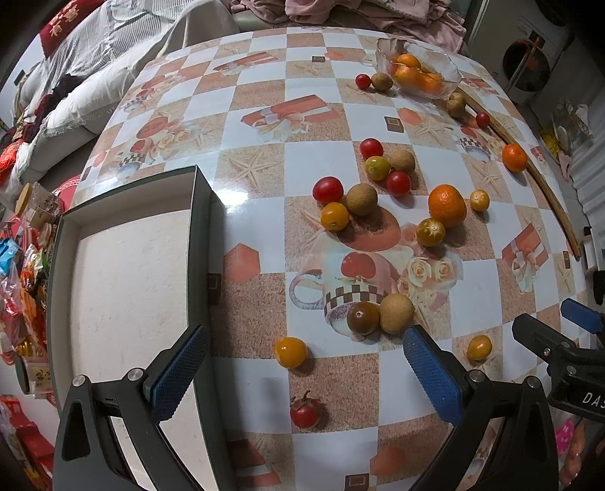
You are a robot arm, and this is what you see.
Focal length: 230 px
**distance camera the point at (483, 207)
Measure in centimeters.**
17.4 centimeters.

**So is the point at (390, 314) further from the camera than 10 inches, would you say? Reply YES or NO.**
NO.

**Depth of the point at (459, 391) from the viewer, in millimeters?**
55 millimeters.

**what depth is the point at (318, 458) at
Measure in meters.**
0.132 meters.

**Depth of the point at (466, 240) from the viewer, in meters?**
0.178 meters.

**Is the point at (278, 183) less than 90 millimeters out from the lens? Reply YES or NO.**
NO.

